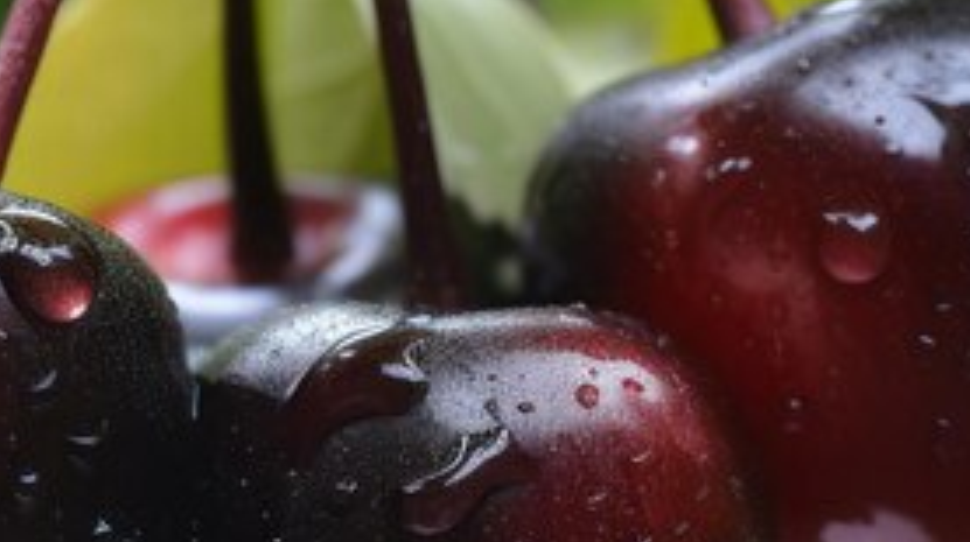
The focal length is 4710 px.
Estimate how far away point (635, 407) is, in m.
0.15
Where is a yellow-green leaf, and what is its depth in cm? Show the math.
Pixel: (309, 40)
Edges: (57, 40), (555, 47)
Size in pixels = sqrt((555 - 57)^2 + (47 - 40)^2) = 498 px
True size ≈ 2.2 cm
Depth = focal length * true size / size in pixels = 4710 * 2.2 / 498 = 20.8 cm
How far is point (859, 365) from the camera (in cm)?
15.6
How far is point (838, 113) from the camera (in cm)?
15.8
